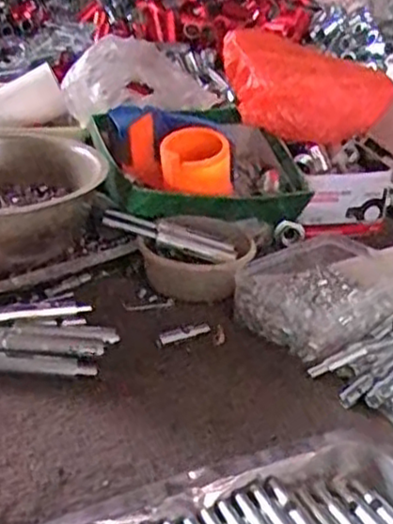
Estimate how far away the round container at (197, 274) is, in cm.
71.5
